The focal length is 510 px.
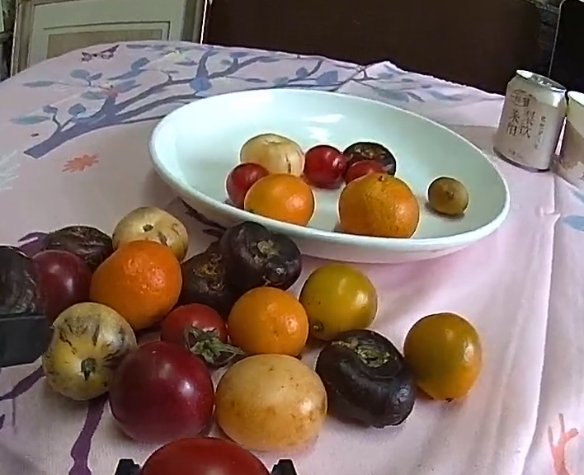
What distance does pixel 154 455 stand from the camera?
10.3 centimetres

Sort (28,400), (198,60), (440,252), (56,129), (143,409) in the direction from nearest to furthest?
(143,409) → (28,400) → (440,252) → (56,129) → (198,60)

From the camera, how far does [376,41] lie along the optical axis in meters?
1.202

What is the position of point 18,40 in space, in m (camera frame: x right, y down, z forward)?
(-0.815, -0.671, 1.363)

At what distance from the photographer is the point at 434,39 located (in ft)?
3.798

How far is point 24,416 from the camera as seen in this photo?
186 millimetres

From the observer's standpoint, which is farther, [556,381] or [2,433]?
[556,381]

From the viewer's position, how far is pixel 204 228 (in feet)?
1.028

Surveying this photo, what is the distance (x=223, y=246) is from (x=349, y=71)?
0.475 m

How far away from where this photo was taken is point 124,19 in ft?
4.205

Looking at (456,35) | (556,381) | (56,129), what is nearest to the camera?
(556,381)

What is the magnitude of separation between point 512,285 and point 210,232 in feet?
0.629

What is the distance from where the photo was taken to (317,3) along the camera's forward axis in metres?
1.201

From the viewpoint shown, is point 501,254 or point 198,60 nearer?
point 501,254

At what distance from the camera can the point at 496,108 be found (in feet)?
2.013

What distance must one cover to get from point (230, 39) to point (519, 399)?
49.70 inches

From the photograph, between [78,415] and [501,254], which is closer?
[78,415]

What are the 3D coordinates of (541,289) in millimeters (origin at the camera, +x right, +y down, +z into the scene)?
(161, 25, 299)

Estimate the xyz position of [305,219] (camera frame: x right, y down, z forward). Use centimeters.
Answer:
(0.8, -1.0, 29.1)

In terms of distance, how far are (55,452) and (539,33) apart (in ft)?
4.210

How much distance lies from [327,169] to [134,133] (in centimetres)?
19.5

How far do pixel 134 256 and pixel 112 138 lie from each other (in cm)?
24.5

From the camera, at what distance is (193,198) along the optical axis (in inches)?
10.98
